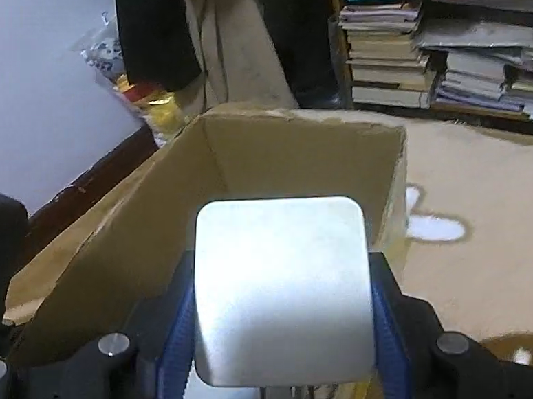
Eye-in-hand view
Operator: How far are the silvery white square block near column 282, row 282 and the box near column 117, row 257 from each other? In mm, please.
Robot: They're about 156 mm apart.
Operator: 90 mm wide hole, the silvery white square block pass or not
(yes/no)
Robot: yes
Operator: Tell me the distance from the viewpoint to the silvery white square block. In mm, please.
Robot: About 98 mm from the camera.
